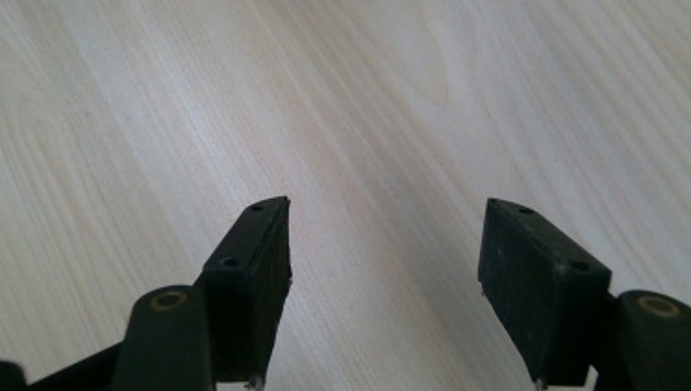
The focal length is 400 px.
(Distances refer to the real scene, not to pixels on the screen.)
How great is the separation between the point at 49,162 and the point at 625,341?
0.225 meters

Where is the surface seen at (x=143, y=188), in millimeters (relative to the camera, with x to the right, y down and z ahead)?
(-92, -3, 182)

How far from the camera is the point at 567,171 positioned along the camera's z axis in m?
0.162

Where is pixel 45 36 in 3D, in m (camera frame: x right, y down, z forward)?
(-0.143, -0.076, 0.190)

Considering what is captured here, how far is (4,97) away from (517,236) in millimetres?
233

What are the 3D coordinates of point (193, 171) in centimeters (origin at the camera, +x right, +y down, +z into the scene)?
(-6.8, -1.1, 18.0)

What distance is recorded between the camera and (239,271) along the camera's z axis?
70 mm

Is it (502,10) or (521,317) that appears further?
(502,10)

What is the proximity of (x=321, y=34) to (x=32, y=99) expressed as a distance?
0.141m

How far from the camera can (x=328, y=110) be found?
0.174 meters

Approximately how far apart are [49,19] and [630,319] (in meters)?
0.248

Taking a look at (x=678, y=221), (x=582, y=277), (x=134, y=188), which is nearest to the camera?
(x=582, y=277)

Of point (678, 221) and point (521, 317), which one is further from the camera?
point (678, 221)

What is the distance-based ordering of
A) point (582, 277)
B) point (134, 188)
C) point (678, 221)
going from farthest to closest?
1. point (134, 188)
2. point (678, 221)
3. point (582, 277)

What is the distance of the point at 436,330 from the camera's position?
0.543ft

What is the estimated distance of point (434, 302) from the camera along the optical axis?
0.166 m

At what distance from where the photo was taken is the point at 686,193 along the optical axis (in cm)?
15.7

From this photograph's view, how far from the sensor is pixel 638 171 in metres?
0.159

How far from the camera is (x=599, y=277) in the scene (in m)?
0.068

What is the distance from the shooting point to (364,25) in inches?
6.82

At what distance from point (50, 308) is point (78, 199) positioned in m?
0.053

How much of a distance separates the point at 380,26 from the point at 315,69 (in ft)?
0.109

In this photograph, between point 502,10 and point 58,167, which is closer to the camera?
point 502,10
